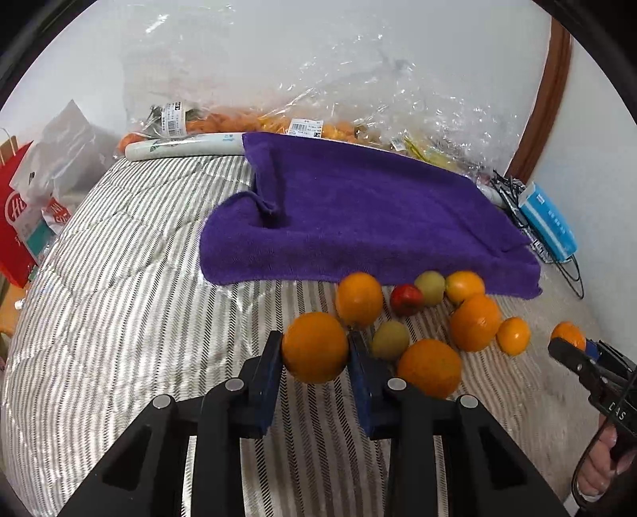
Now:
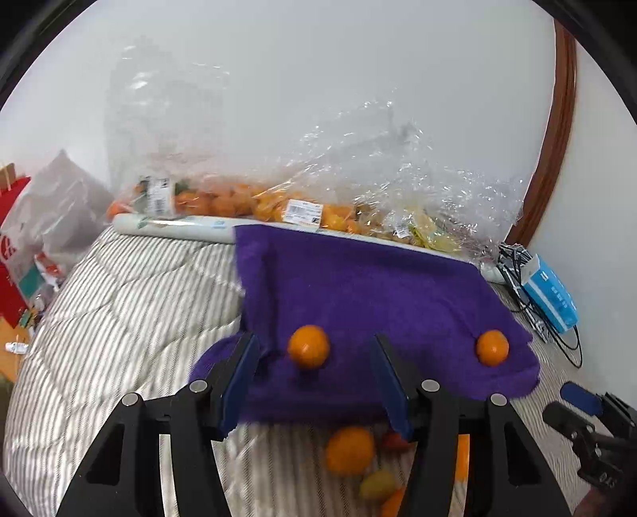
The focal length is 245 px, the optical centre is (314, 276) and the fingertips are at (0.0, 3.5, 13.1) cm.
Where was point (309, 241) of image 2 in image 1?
[312, 144]
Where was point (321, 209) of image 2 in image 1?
[321, 124]
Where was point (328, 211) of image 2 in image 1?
[328, 126]
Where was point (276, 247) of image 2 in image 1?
[281, 147]
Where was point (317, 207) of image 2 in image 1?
[318, 123]
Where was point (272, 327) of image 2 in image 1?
[281, 198]
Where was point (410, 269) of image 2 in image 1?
[408, 174]
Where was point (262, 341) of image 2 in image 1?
[272, 204]
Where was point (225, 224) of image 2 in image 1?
[233, 137]
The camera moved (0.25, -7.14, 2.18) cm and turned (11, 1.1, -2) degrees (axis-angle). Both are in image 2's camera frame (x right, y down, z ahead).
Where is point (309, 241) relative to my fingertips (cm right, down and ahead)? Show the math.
In image 1: (312, 144)
Lens distortion: too large to triangulate
Estimated depth ≈ 29.0 cm
Right of the camera = (x − centre x) × depth ÷ focal length = (309 − 314) × 29.0 ÷ 245 = -0.6 cm
Down from the camera = (y − centre y) × depth ÷ focal length = (241 − 276) × 29.0 ÷ 245 = -4.1 cm
From the fingertips = (right, down, depth) − fingertips = (-0.6, -4.1, 29.0) − (0.0, 3.5, 13.1) = (-0.6, -7.6, 15.9) cm
Would closing now pinch that exact spot? no
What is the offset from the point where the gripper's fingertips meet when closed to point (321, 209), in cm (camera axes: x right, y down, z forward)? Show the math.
In image 1: (321, 124)
Lens distortion: too large to triangulate
Estimated depth ≈ 35.0 cm
Right of the camera ≈ 0.9 cm
Down from the camera ≈ -9.8 cm
From the fingertips = (right, down, depth) − fingertips = (0.9, -9.8, 35.0) − (0.0, 3.5, 13.1) = (0.9, -13.3, 21.9) cm
Would closing now pinch that exact spot? no
